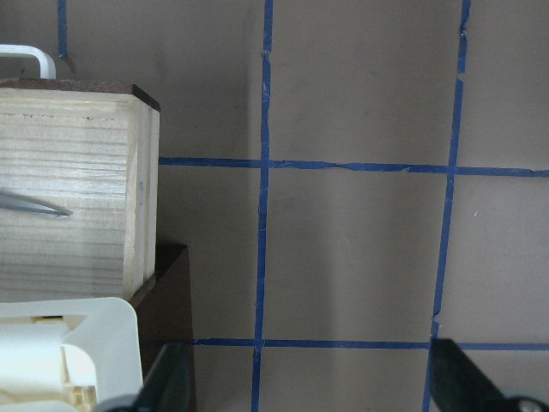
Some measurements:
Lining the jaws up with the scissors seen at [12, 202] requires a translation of 0.266 m to the left and 0.037 m up.
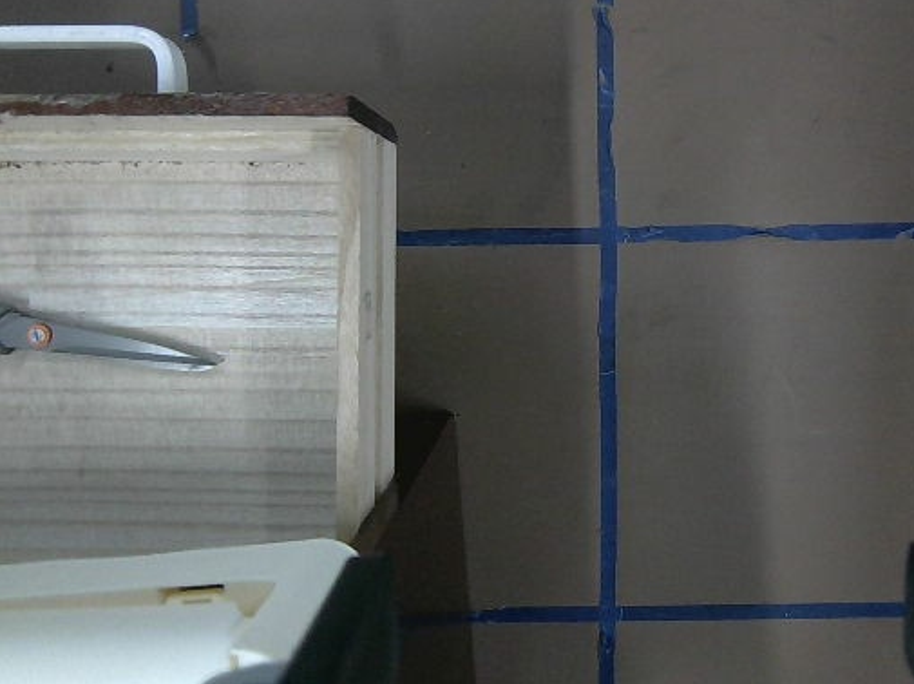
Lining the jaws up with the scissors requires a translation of 0.273 m to the left and 0.002 m up.
